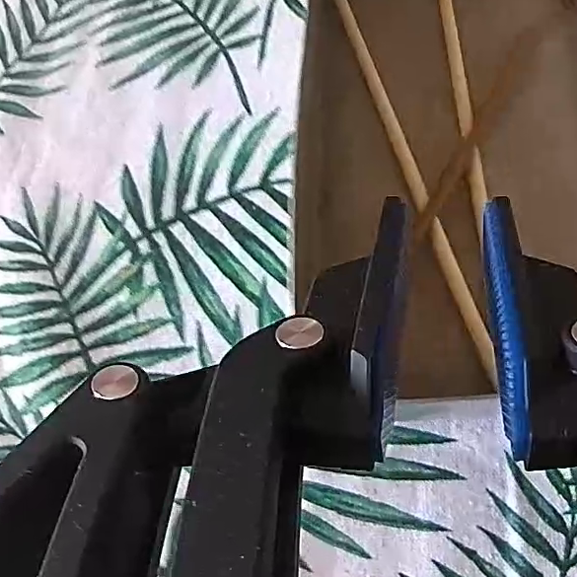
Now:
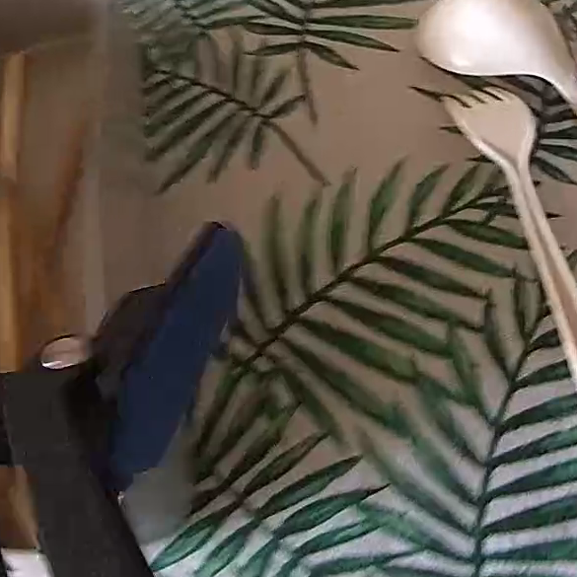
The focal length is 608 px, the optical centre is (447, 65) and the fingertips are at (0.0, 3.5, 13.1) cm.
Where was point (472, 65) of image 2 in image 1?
out of view
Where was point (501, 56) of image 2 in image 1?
out of view
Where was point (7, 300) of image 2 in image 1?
[468, 172]
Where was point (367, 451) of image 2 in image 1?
out of view
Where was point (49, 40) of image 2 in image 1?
out of view
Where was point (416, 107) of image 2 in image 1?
out of view
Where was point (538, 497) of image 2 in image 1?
out of view
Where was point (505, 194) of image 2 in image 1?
out of view
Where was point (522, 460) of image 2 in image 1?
out of view
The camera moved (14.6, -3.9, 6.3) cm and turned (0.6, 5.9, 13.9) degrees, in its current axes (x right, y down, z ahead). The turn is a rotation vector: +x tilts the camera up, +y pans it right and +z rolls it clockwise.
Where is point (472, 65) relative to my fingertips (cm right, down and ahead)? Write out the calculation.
In image 1: out of view, so can't triangulate
Depth ~ 22.3 cm
Right of the camera = (x - centre x) * depth / focal length = (472 - 447) * 22.3 / 608 = 0.9 cm
Down from the camera = (y - centre y) * depth / focal length = (65 - 65) * 22.3 / 608 = 0.0 cm
From the fingertips = (right, down, depth) - fingertips = (0.9, 0.0, 22.3) - (0.0, 3.5, 13.1) = (0.9, -3.5, 9.2) cm
Between the fingers? no
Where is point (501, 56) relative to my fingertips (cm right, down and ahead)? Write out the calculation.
In image 1: out of view, so can't triangulate
Depth ~ 22.1 cm
Right of the camera = (x - centre x) * depth / focal length = (501 - 447) * 22.1 / 608 = 2.0 cm
Down from the camera = (y - centre y) * depth / focal length = (56 - 65) * 22.1 / 608 = -0.3 cm
From the fingertips = (right, down, depth) - fingertips = (2.0, -0.3, 22.1) - (0.0, 3.5, 13.1) = (2.0, -3.8, 9.0) cm
Between the fingers? no
